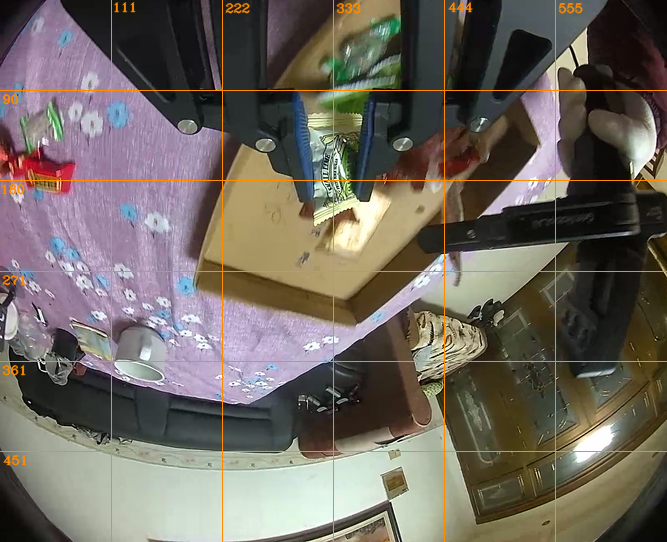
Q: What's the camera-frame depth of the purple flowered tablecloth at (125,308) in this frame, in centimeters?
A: 25.6
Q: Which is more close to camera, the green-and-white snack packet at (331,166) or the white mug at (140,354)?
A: green-and-white snack packet
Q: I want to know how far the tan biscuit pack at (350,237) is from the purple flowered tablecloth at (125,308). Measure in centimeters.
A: 30.9
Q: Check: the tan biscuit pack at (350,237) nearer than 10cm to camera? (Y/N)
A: N
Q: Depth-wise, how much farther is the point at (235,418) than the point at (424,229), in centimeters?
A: 103.1
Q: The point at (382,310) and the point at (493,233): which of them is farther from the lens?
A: point at (382,310)
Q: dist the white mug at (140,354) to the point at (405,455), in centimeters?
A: 271.7
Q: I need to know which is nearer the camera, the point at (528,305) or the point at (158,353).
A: point at (158,353)
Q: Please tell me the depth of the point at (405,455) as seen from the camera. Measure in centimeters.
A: 198.2
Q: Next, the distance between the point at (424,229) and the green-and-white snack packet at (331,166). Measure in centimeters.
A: 8.3
